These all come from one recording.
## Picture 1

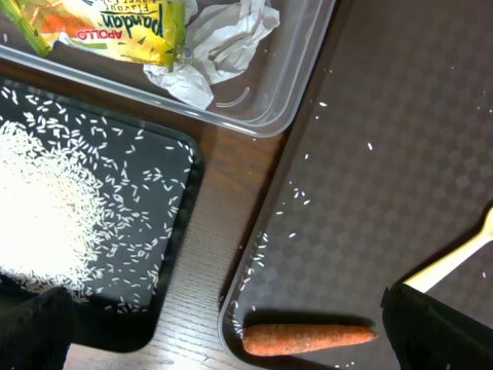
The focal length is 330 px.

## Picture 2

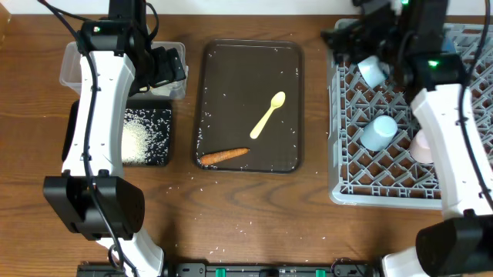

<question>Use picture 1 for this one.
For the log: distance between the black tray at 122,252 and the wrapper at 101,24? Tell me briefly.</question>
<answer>Estimated: 18.2 centimeters.</answer>
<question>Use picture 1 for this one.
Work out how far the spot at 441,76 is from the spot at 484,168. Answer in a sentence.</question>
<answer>It comes to 9.8 centimeters.</answer>
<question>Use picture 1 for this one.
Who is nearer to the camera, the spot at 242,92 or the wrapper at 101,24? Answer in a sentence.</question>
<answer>It's the wrapper at 101,24.</answer>
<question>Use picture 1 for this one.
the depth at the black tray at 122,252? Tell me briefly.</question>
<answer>28.8 centimeters, roughly.</answer>
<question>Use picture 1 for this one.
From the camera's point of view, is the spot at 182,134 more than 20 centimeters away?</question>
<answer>Yep.</answer>
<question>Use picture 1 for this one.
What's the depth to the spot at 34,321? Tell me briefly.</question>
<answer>Close to 7.5 centimeters.</answer>
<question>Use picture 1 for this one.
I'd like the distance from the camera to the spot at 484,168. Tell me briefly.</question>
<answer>32.5 centimeters or so.</answer>
